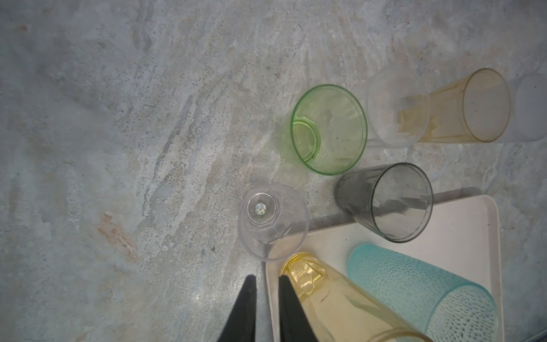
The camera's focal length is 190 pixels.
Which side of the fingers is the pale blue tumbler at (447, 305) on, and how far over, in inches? 5.4 in to the right
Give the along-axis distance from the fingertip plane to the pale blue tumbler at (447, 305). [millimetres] 26 mm
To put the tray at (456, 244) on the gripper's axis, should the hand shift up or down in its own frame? Down
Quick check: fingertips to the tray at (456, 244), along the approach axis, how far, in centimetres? 15.7 cm
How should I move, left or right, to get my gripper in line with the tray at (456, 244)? Right
